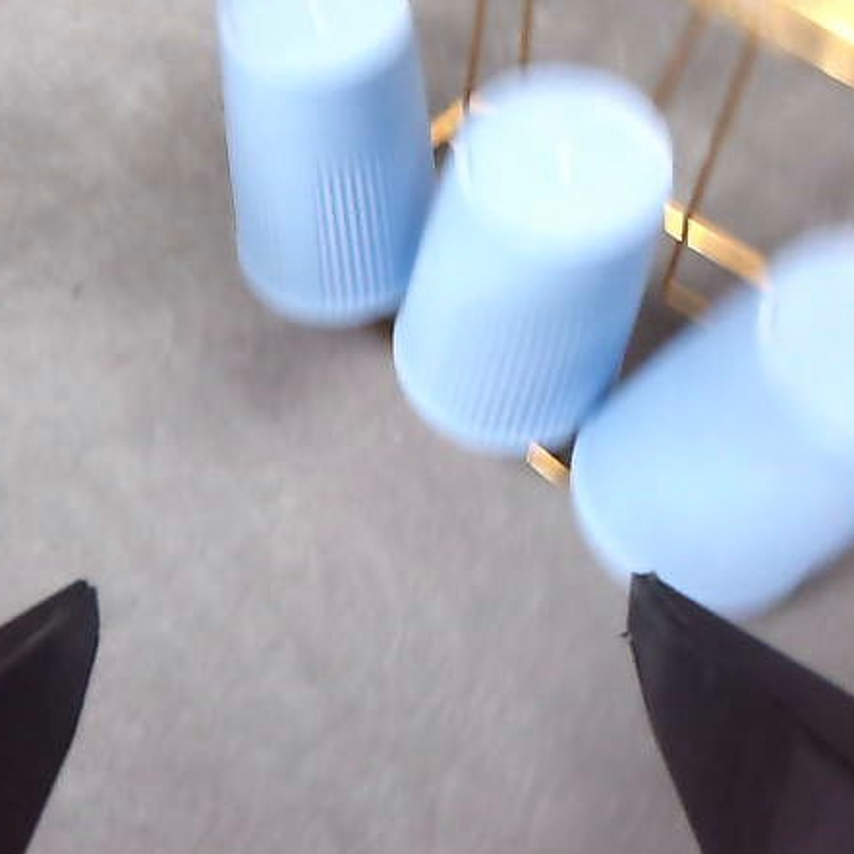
the cups at (543, 256) observed depth: 8.6 in.
the cups at (543, 256) lateral side relative to the gripper: Right.
the cupholder at (849, 24) ahead of fingertips along the gripper's pointing direction: 4.6 in.
the cupholder at (849, 24) offset left or right of the jaws: Right 4.4 in.
the cups at (543, 256) up/down offset (gripper frame): Up 1.0 in.
